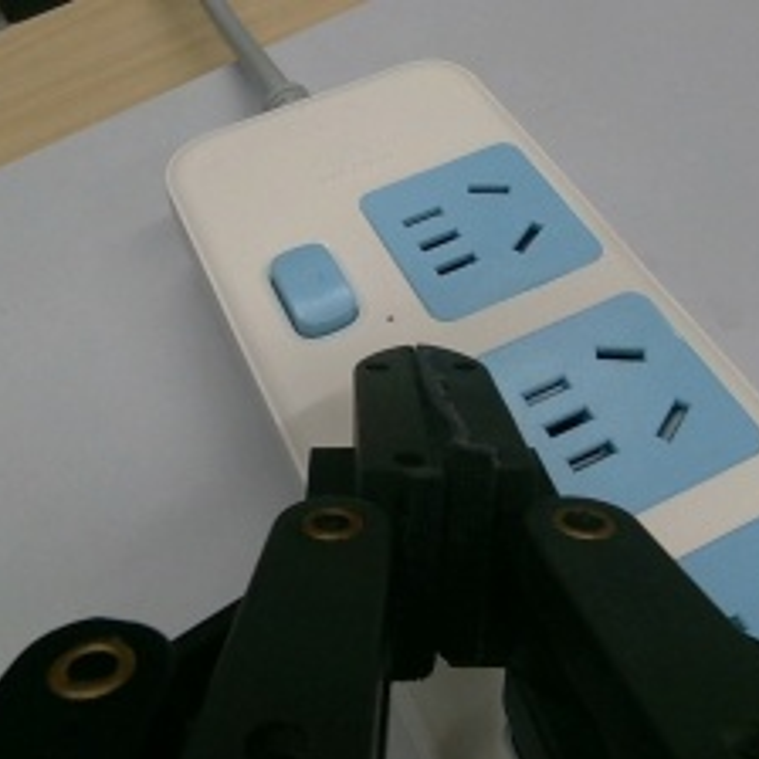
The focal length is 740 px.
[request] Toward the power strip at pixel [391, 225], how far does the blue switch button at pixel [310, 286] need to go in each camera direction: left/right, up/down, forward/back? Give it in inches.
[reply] right: 0.6, up: 0.5 and forward: 0.3
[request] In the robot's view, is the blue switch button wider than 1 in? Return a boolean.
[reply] False
